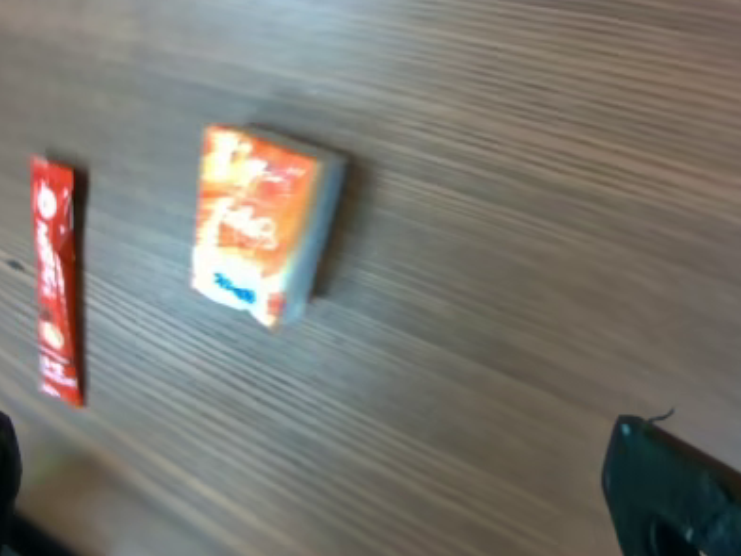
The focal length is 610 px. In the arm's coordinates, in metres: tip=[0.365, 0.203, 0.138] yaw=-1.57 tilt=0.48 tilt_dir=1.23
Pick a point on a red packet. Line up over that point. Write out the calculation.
Red packet: at (49, 174)
Going straight down, the gripper lands at: (492, 217)
Error right in the picture ~ -0.227 m
Error up in the picture ~ -0.006 m (measured in the arm's xy plane; from this camera angle, the point appears above the landing spot)
Picture right, in the arm's axes = (cos(yaw), sin(yaw)) = (cos(-1.57), sin(-1.57)) = (0.001, -1.000)
Picture up, in the arm's axes = (-sin(yaw), cos(yaw)) = (1.000, 0.001)
Move = error right * picture right + error up * picture up = -0.227 * (0.001, -1.000) + (-0.006) * (1.000, 0.001) = (-0.006, 0.227) m
New position = tip + move = (0.365, 0.203) + (-0.006, 0.227) = (0.359, 0.430) m
Distance to move = sqrt((-0.006)**2 + 0.227**2) = 0.227 m
Already lined up (within 0.02 m)? 0.227 >= 0.02, so no
